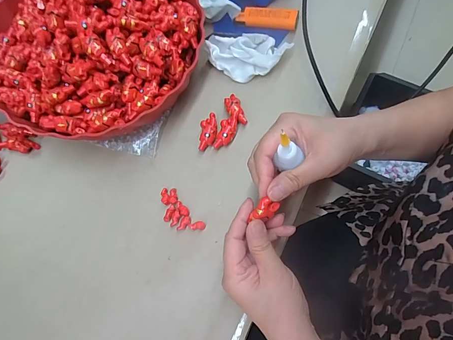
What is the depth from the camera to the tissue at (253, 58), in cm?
36.7
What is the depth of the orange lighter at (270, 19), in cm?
37.8
